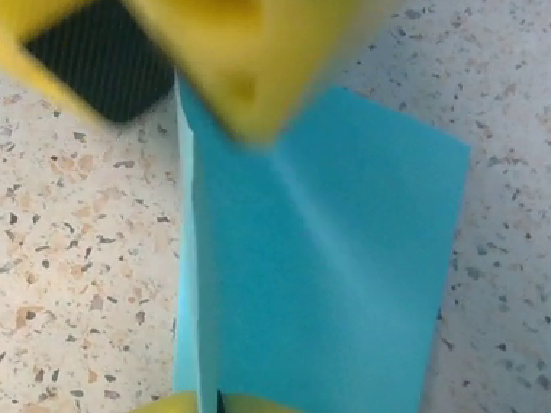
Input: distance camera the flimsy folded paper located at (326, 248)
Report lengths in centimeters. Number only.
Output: 14
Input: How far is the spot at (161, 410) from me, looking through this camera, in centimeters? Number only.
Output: 8
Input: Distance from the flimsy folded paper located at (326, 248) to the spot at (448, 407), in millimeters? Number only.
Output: 44
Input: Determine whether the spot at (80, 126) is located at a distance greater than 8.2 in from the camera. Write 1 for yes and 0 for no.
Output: 0
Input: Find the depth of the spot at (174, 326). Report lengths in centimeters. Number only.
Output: 12
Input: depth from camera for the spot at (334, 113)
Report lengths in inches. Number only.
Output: 6
